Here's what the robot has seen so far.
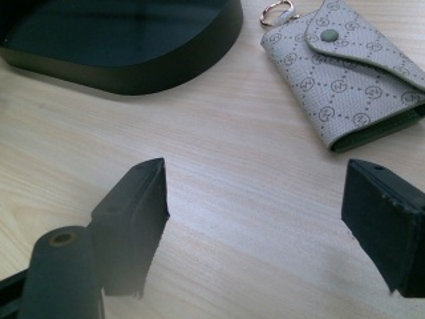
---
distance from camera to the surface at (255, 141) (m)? Roughly 0.175 meters.
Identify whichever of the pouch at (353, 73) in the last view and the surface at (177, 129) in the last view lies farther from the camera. The surface at (177, 129) in the last view.
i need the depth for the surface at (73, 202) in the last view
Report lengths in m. Roughly 0.188 meters.
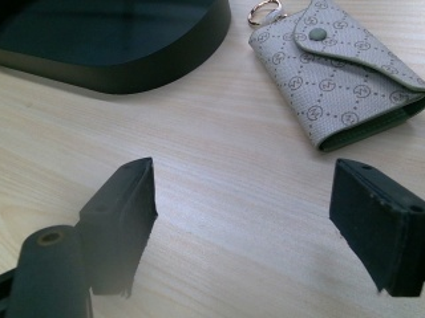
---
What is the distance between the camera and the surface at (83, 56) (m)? Roughly 0.264 meters.
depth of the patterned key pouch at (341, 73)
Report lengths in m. Roughly 0.156 meters.
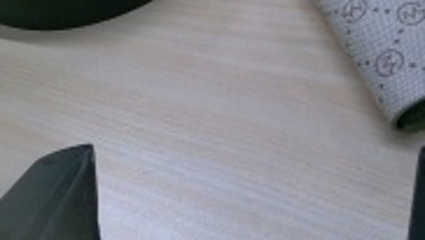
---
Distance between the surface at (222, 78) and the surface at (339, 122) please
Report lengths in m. Roughly 0.046 meters.
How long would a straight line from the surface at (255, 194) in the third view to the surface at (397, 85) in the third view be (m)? Roughly 0.054 meters.
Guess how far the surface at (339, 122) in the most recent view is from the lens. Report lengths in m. Roughly 0.167 meters.
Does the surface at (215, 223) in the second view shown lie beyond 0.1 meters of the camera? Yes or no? Yes.
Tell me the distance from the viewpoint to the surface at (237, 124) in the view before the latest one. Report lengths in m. Roughly 0.183 meters.
